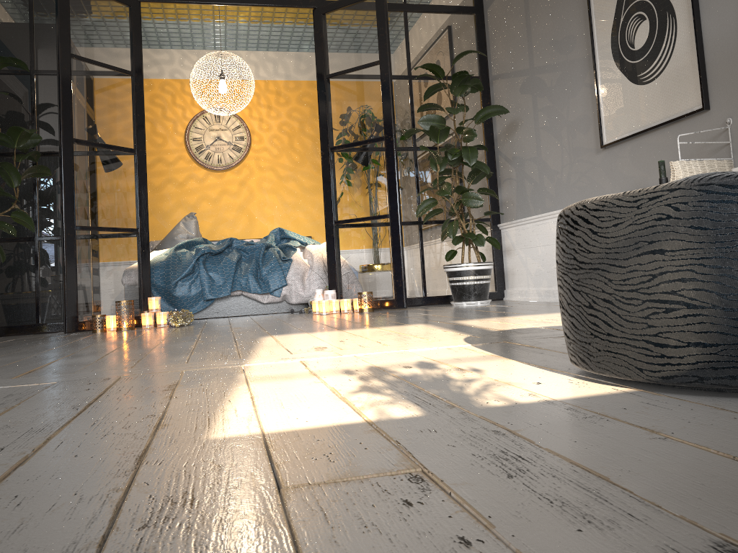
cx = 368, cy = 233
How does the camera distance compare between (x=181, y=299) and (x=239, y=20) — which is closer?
(x=181, y=299)

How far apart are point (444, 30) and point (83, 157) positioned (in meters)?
2.87

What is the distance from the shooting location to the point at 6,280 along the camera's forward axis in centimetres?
423

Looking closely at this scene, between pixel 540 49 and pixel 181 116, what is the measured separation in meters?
4.35

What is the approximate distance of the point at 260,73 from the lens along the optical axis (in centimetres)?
743

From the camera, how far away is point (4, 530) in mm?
595

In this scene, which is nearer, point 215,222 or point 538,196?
point 538,196

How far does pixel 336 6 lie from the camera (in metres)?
4.76

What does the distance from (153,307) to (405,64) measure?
2.62 m

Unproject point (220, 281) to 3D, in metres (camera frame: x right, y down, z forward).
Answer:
(-1.14, 0.37, 4.91)

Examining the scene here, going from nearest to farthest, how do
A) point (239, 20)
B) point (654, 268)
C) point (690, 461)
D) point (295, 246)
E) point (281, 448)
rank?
point (690, 461) < point (281, 448) < point (654, 268) < point (295, 246) < point (239, 20)

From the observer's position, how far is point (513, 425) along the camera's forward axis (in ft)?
2.88

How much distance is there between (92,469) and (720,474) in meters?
0.71

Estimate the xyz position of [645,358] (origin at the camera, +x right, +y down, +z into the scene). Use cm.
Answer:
(45, 20, 103)

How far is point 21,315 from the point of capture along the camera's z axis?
13.9 feet

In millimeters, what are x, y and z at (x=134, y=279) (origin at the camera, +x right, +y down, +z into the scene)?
(-1590, 313, 4323)

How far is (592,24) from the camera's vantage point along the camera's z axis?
3.70m

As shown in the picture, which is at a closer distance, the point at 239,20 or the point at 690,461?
the point at 690,461

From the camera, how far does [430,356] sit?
1.72 metres

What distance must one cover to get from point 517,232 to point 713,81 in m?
2.08

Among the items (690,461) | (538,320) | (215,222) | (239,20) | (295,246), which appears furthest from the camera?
(215,222)

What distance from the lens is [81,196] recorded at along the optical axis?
13.3 feet

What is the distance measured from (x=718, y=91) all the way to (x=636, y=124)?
1.79ft
